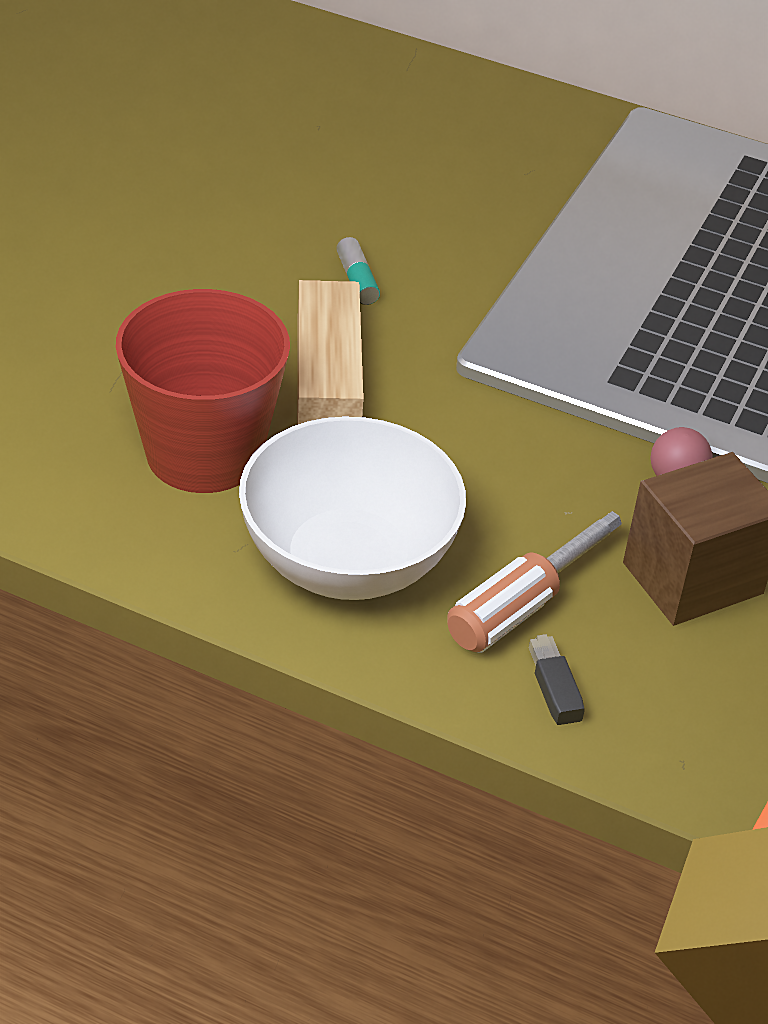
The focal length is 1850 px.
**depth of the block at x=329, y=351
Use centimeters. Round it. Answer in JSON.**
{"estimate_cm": 103}

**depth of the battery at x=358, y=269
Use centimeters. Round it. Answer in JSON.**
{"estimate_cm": 111}

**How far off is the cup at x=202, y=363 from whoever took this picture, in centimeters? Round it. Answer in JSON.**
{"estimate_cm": 101}

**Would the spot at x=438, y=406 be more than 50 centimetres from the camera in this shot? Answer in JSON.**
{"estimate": true}

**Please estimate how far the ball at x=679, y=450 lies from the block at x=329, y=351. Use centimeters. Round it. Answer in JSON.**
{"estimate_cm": 20}

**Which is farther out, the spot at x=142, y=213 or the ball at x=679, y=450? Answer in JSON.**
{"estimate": "spot at x=142, y=213"}

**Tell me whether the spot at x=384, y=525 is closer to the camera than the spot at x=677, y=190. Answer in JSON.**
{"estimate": true}

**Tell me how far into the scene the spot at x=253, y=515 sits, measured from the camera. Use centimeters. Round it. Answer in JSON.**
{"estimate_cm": 94}

